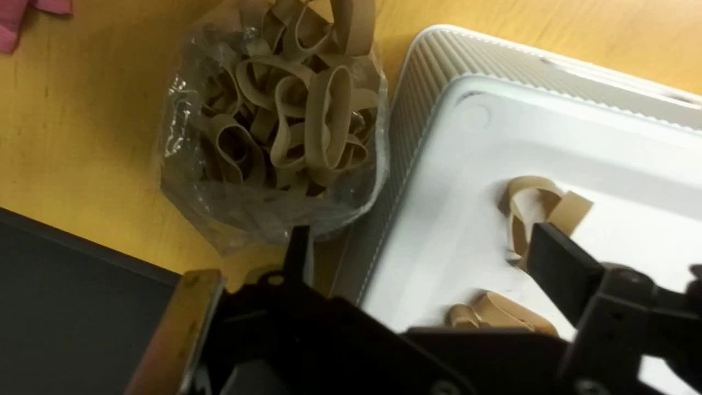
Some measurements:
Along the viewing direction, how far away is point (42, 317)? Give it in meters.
0.44 m
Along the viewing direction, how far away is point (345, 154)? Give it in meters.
0.23 m
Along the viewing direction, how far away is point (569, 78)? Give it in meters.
0.24 m
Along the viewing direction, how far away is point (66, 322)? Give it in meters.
0.44 m
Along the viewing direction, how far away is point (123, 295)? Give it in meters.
0.48 m
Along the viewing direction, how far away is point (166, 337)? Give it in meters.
0.09 m
